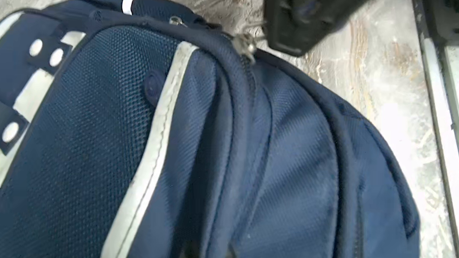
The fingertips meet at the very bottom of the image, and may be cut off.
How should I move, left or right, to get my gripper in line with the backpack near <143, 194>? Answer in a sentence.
Relative to my fingers, the backpack near <143, 194> is on my left.
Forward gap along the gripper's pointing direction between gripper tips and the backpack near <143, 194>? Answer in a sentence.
The axial distance from the jaws to the backpack near <143, 194> is 1.3 cm.
